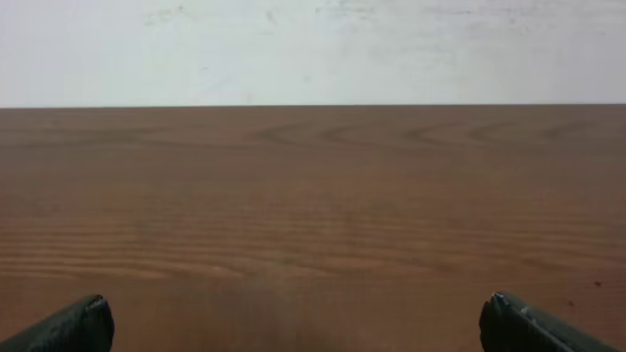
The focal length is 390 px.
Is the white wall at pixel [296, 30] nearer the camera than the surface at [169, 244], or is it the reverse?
The surface at [169, 244] is the nearer one.
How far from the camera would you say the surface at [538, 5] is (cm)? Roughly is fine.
The surface at [538, 5] sits about 57 centimeters away.
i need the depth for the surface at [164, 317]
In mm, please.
286 millimeters.
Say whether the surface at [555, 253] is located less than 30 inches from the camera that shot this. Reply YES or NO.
YES
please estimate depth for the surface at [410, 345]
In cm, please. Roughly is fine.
I'd estimate 27 centimeters.
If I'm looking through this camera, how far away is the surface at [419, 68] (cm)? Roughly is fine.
I'd say 60 centimeters.
